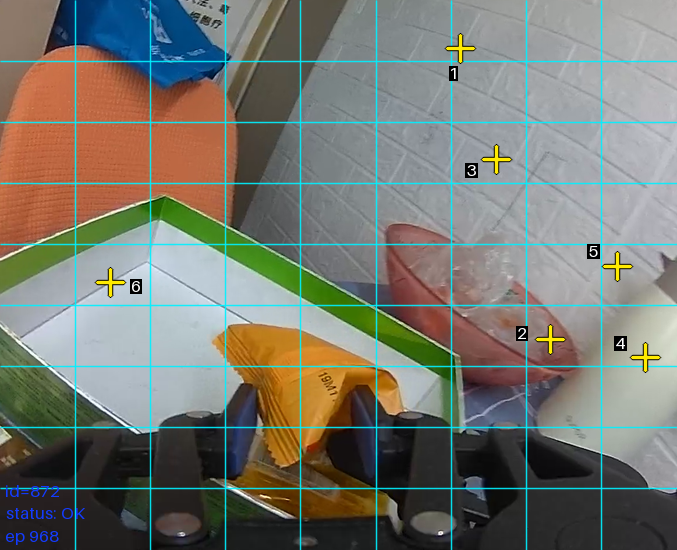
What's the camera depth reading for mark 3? About 0.612m from the camera.
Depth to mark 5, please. Depth: 0.475m.
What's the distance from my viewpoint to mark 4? Its depth is about 0.342m.
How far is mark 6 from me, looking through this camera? Approximately 0.310m.
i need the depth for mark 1 Roughly 0.656m.
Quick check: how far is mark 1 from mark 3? They're about 0.222m apart.
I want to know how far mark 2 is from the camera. Around 0.444m.
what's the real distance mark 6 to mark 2 Around 0.446m, point to point.
